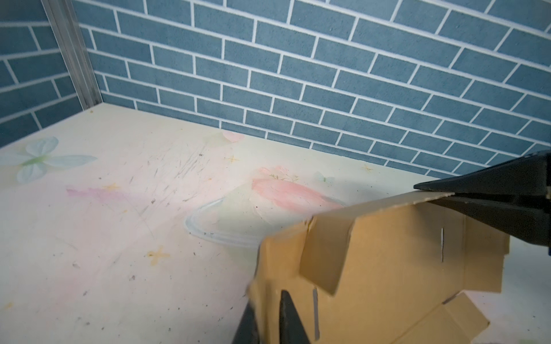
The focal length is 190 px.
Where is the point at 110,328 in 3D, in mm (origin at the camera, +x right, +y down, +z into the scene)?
(-139, 115, 169)

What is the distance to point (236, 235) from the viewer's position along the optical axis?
0.868 feet

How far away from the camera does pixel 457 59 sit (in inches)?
15.56

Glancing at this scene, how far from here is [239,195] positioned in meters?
0.321

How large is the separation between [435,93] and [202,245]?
564mm

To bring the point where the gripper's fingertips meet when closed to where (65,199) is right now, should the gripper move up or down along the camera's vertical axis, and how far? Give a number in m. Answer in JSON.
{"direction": "up", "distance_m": 0.038}

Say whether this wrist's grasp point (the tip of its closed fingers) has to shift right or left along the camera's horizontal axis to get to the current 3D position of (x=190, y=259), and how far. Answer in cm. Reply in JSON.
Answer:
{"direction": "left", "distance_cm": 9.1}

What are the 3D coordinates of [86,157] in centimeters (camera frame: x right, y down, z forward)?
(-30.0, -4.8, 31.9)

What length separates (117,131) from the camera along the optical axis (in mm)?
389

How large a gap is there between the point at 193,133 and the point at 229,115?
109mm

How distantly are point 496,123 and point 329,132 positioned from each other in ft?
1.271

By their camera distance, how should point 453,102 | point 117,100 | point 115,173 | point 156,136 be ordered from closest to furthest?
point 115,173, point 156,136, point 453,102, point 117,100

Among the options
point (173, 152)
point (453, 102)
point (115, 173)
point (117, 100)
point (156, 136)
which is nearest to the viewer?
point (115, 173)

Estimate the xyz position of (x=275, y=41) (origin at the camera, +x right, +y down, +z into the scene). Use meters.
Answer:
(0.015, -0.283, 0.401)

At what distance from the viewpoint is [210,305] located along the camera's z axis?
19.8 cm

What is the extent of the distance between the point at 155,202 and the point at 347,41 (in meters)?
0.452

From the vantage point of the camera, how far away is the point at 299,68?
0.425m

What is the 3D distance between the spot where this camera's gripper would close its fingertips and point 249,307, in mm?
15

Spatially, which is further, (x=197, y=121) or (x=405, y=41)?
(x=197, y=121)

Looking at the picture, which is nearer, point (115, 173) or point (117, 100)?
point (115, 173)

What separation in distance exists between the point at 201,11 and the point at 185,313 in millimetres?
483

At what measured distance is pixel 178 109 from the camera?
1.642ft

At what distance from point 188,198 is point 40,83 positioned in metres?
0.403

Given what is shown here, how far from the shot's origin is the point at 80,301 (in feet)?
0.588

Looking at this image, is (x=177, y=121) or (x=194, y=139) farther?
(x=177, y=121)

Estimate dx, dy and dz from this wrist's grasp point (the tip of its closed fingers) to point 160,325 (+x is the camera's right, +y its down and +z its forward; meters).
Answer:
(-0.098, 0.067, 0.083)

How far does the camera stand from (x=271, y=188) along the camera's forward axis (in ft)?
1.158
